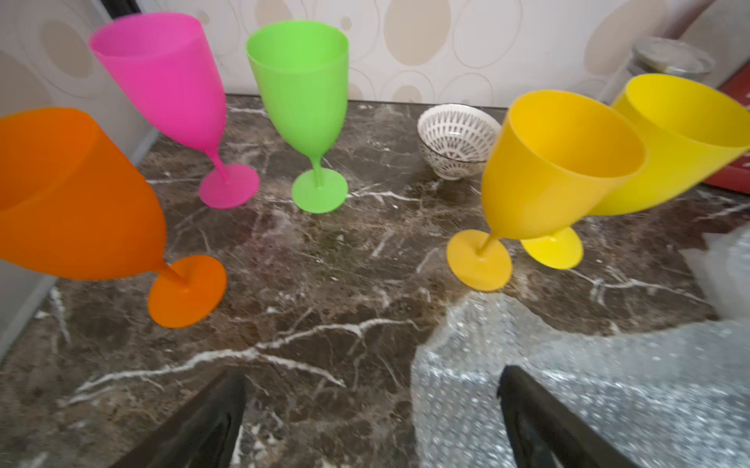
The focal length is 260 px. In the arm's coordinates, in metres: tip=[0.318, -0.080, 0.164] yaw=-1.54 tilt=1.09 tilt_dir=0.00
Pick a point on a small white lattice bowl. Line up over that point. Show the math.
Small white lattice bowl: at (459, 132)
Going straight down, the gripper lands at: (362, 412)
Gap right in the picture: about 0.136 m
Gap up in the picture: about 0.319 m
Picture right, in the arm's axes = (cos(yaw), sin(yaw)) = (cos(-1.54), sin(-1.54)) = (0.031, -1.000)
Picture up, in the arm's axes = (-sin(yaw), cos(yaw)) = (1.000, 0.031)
Move = gap right * picture right + gap up * picture up = 0.136 * (0.031, -1.000) + 0.319 * (1.000, 0.031) = (0.323, -0.126) m
New position = tip + move = (0.318, -0.080) + (0.323, -0.126) = (0.641, -0.206) m
Distance to move = sqrt(0.323^2 + (-0.126)^2) = 0.347 m
Lined up to begin with (within 0.02 m)? 0.347 >= 0.02, so no
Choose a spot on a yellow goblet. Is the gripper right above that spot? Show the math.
Yellow goblet: at (568, 151)
Going straight down, the gripper lands at: (362, 412)
Gap right in the picture: about 0.152 m
Gap up in the picture: about 0.147 m
Picture right, in the arm's axes = (cos(yaw), sin(yaw)) = (cos(-1.54), sin(-1.54)) = (0.031, -1.000)
Picture up, in the arm's axes = (-sin(yaw), cos(yaw)) = (1.000, 0.031)
Move = gap right * picture right + gap up * picture up = 0.152 * (0.031, -1.000) + 0.147 * (1.000, 0.031) = (0.152, -0.147) m
New position = tip + move = (0.318, -0.080) + (0.152, -0.147) = (0.470, -0.227) m
Distance to move = sqrt(0.152^2 + (-0.147)^2) = 0.211 m
Lined up (within 0.02 m)? 0.211 >= 0.02, so no
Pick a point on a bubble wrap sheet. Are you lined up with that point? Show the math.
Bubble wrap sheet: at (657, 389)
Going straight down, the gripper lands at: (362, 412)
Gap right in the picture: about 0.271 m
Gap up in the picture: about 0.015 m
Picture right, in the arm's axes = (cos(yaw), sin(yaw)) = (cos(-1.54), sin(-1.54)) = (0.031, -1.000)
Picture up, in the arm's axes = (-sin(yaw), cos(yaw)) = (1.000, 0.031)
Move = gap right * picture right + gap up * picture up = 0.271 * (0.031, -1.000) + 0.015 * (1.000, 0.031) = (0.023, -0.271) m
New position = tip + move = (0.318, -0.080) + (0.023, -0.271) = (0.341, -0.351) m
Distance to move = sqrt(0.023^2 + (-0.271)^2) = 0.272 m
Lined up (within 0.02 m)? 0.272 >= 0.02, so no
